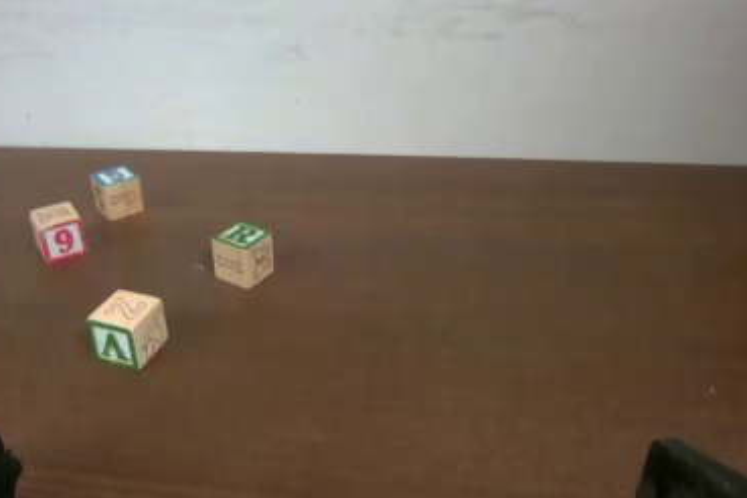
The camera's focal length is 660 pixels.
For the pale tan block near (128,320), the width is 0.045 m.
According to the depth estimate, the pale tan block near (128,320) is 0.357 m from the camera.
